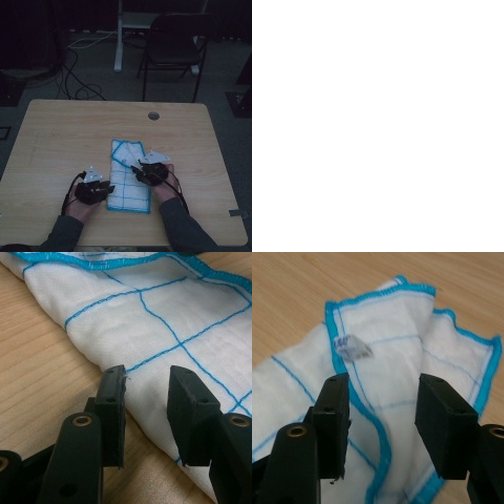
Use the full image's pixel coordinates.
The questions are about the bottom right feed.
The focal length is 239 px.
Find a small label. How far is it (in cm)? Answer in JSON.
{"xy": [351, 347], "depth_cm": 14.6}
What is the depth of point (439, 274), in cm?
25.3
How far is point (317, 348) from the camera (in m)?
0.160
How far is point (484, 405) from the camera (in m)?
0.159
